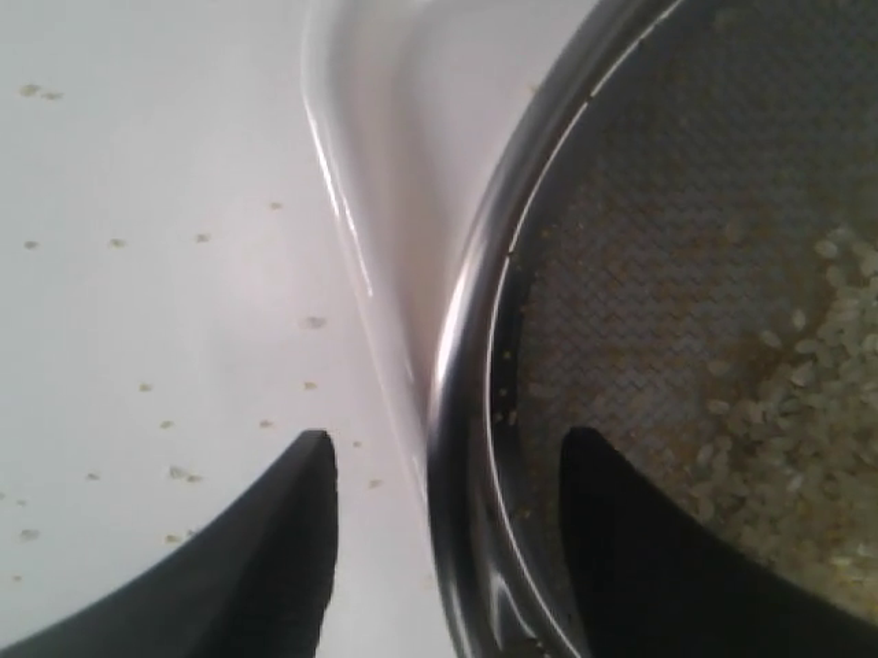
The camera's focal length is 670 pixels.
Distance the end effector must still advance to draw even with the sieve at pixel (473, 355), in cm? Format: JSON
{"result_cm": 2.2}
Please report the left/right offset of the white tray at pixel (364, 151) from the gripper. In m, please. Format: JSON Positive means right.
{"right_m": -0.017}
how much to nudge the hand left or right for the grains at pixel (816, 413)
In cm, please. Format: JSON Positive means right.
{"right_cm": 7.5}
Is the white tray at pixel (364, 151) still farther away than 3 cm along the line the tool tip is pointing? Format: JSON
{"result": true}
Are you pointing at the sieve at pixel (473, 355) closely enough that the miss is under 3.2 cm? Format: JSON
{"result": true}
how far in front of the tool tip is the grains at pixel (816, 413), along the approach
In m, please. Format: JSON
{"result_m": 0.020}
